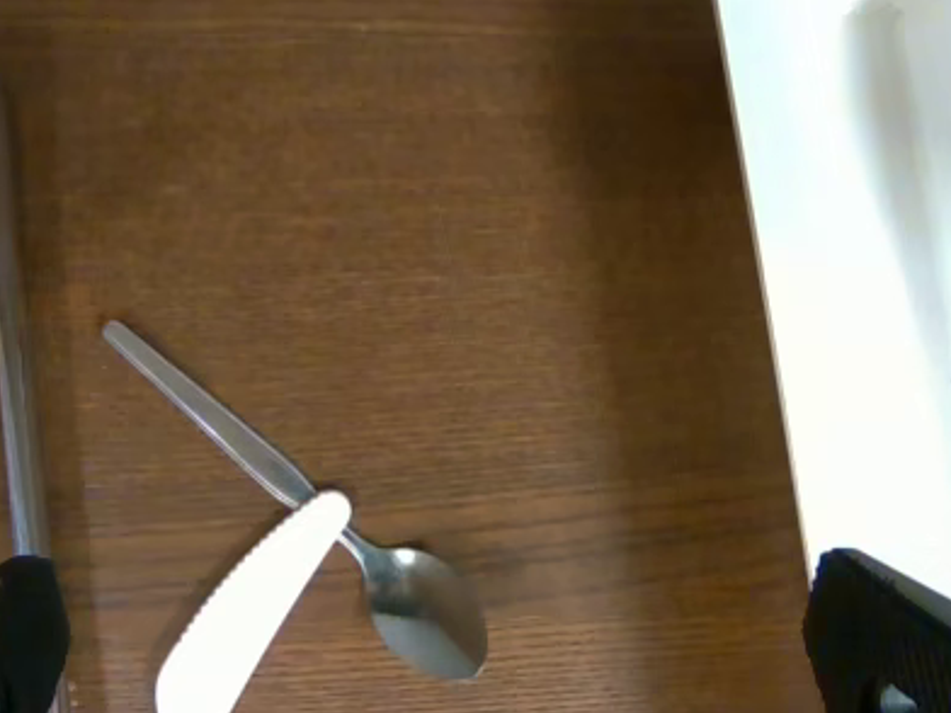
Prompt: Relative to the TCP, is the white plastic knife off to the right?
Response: No

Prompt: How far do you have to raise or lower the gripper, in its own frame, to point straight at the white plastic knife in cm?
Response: 11 cm down

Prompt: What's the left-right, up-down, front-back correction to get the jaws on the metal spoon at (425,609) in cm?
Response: 0 cm left, then 9 cm down, then 9 cm forward

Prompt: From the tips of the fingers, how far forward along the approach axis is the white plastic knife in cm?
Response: Approx. 8 cm

